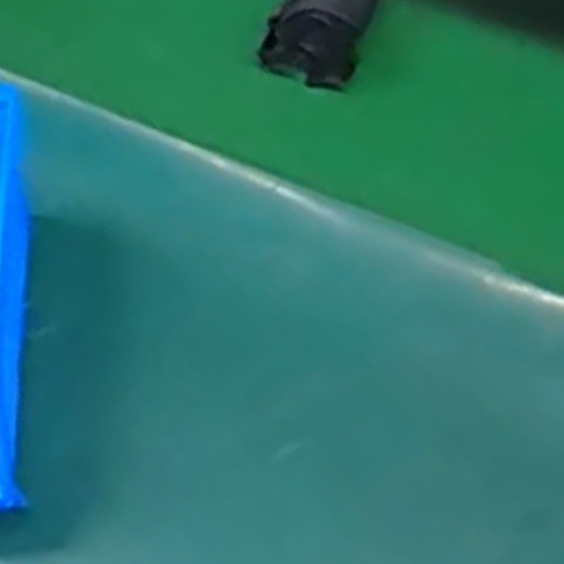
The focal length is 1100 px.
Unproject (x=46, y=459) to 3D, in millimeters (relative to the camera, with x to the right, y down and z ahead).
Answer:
(-83, 62, 417)

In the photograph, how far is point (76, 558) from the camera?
0.399 metres

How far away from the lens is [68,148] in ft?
1.520

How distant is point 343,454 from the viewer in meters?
0.410

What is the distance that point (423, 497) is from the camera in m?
0.396

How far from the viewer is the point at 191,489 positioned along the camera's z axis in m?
0.411

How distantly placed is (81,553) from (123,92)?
0.682ft

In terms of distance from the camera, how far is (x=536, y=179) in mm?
481

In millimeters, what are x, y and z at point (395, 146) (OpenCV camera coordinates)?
(52, -61, 494)

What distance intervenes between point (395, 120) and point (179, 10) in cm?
11.5

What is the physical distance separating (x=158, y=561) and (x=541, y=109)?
0.254 metres

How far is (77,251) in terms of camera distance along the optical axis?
0.453 metres

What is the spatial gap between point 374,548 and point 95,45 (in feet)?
0.866

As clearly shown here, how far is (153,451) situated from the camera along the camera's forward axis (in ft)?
1.375

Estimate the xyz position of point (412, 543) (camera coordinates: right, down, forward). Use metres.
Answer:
(0.045, 0.088, 0.389)

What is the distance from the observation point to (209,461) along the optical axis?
41.5 centimetres
